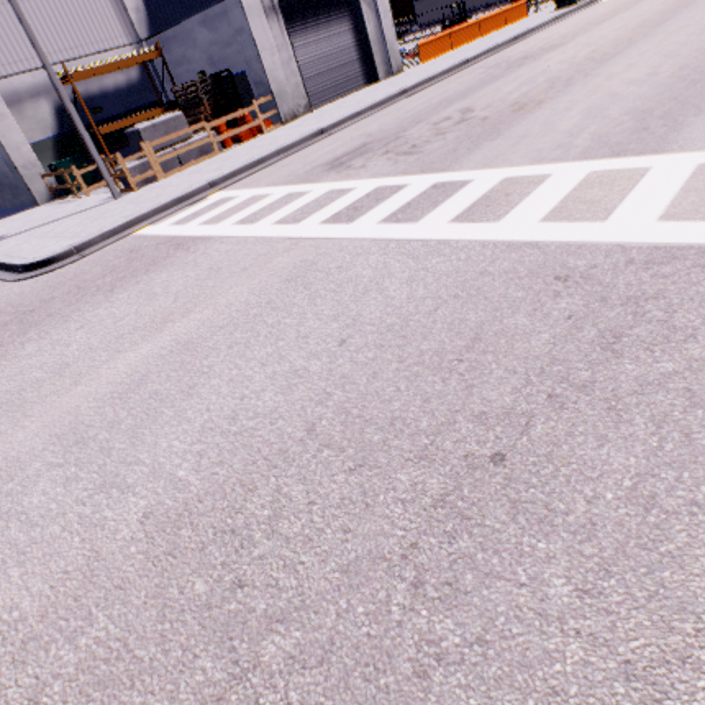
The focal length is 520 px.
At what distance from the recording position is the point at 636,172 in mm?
7173

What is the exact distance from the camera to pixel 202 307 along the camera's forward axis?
777 cm

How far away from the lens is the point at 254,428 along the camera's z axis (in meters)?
4.78

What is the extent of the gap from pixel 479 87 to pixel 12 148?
19154 mm

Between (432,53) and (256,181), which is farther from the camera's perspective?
(432,53)

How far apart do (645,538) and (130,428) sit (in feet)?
15.3

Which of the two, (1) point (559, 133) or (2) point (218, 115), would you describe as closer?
(1) point (559, 133)

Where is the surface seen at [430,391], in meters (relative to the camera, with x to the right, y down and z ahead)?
(0.67, 0.33, 4.47)

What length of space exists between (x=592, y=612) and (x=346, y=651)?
1.28 m

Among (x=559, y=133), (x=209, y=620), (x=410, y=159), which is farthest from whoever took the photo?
(x=410, y=159)

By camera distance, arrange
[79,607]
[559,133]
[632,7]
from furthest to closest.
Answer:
[632,7] → [559,133] → [79,607]

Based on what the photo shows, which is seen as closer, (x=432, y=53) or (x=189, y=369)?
(x=189, y=369)

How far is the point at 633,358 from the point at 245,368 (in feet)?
12.5

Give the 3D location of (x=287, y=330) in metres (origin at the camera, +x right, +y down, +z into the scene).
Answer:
(-0.77, -0.27, 6.28)

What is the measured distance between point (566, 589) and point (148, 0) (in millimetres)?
31084

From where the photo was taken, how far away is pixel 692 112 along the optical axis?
8679 millimetres

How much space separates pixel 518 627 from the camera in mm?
2639

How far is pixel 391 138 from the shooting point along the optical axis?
14.5m

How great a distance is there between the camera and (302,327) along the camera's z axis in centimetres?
623

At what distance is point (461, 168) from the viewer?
32.6 ft

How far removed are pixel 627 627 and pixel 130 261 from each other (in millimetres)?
11240

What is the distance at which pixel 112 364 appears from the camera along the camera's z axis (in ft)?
22.9

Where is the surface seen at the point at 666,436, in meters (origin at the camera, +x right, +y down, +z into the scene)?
(2.02, 0.54, 3.33)
